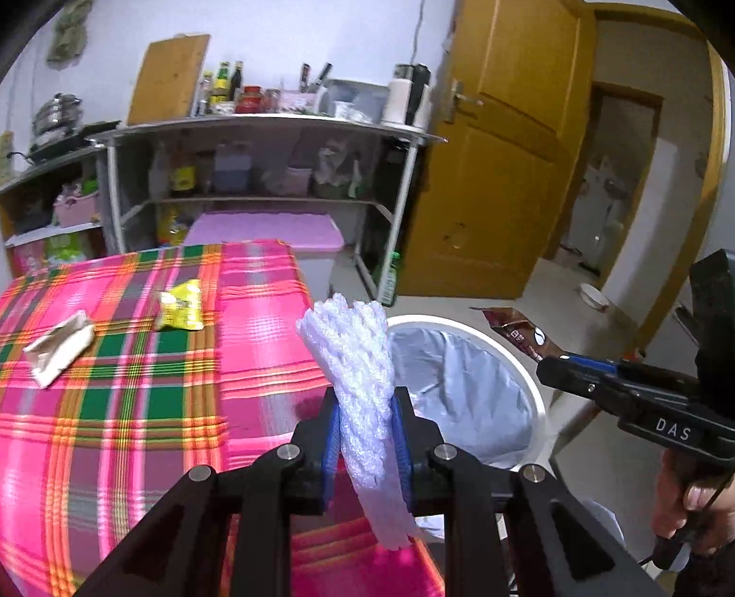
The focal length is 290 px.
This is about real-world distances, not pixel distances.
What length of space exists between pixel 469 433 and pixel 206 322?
369mm

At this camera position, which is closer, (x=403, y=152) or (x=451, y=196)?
(x=451, y=196)

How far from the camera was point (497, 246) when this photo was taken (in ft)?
4.390

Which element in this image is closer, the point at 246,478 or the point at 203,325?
the point at 246,478

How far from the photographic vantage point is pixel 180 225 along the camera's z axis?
1.060 meters

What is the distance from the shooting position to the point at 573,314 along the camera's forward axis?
163.8 centimetres

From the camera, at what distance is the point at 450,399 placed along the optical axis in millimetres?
412

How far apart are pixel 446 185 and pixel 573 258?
93.78 inches

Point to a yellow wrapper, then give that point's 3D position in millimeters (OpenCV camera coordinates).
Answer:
[181, 305], at (-186, 4, 252)

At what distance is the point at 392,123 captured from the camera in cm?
82.1

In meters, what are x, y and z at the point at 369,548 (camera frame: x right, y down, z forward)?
(0.001, 0.150, 0.130)

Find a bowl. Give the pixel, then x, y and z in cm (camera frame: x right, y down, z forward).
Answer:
(594, 296), at (180.2, -5.5, 182.5)

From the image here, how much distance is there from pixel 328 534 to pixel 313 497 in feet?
0.383

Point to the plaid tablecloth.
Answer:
[133,415]

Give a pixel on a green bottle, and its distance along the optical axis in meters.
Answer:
(389,281), 1.201 meters

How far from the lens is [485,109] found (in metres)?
0.931

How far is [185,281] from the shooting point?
0.327m

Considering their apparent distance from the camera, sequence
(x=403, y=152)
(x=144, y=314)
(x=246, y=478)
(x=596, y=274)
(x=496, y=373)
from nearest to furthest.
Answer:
(x=246, y=478), (x=144, y=314), (x=496, y=373), (x=403, y=152), (x=596, y=274)

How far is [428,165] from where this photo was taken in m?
1.036

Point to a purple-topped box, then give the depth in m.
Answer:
(262,229), 0.963 m

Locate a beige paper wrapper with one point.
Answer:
[59,350]

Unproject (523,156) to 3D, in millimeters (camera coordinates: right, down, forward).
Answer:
(699, -657, 1082)

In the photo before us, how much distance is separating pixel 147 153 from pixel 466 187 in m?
1.364
